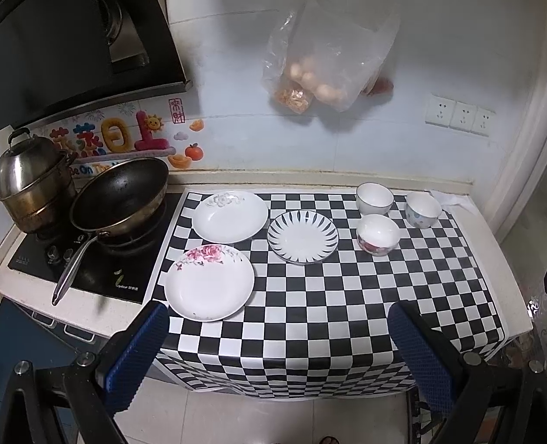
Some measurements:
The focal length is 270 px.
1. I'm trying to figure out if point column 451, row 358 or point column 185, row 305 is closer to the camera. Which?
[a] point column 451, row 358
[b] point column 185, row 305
a
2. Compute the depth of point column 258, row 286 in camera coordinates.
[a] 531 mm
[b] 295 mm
a
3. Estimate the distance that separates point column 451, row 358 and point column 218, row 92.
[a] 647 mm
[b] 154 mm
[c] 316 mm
a
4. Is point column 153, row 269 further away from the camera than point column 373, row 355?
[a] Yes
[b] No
a
